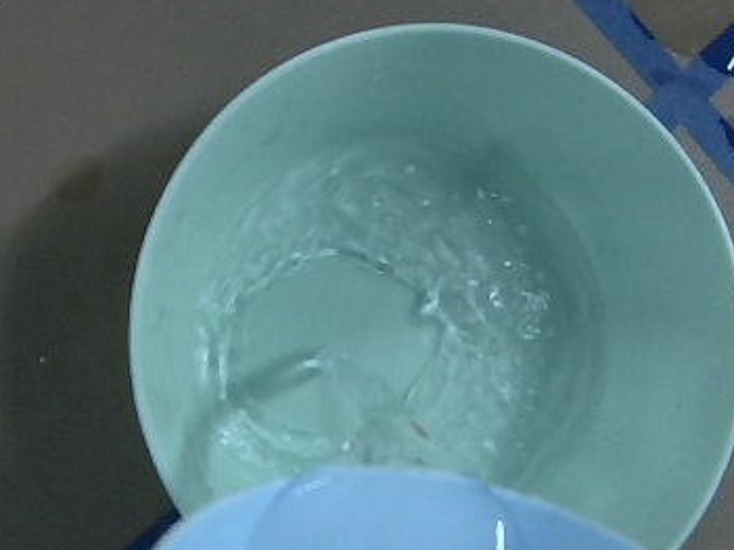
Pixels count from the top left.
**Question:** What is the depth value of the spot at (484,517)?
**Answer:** 16.8 centimeters

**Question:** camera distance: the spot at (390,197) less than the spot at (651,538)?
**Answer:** nope

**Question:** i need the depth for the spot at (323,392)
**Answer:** 22.2 centimeters

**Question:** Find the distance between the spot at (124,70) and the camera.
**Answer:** 22.6 centimeters

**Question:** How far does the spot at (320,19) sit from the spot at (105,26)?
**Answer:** 5.2 centimeters

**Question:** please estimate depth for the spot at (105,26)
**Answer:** 22.7 centimeters

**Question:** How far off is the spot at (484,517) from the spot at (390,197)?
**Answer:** 8.6 centimeters

